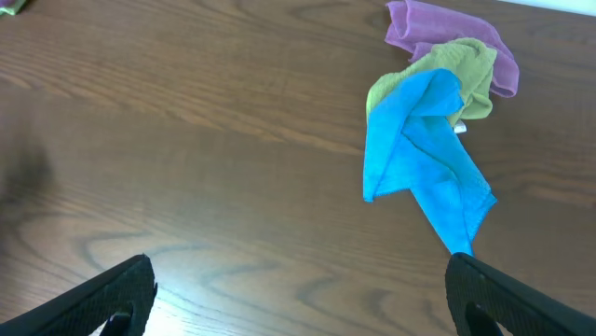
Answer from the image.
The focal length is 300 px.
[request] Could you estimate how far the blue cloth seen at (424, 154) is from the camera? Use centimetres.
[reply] ~42.3 centimetres.
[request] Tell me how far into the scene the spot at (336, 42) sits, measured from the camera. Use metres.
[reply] ~0.524 metres.
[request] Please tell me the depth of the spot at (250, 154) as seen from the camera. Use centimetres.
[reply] ~47.4 centimetres.
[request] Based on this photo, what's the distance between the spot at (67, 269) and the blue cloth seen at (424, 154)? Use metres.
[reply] ~0.538 metres.
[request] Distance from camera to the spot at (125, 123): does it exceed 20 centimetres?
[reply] Yes.
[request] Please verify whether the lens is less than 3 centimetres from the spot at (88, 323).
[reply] No.
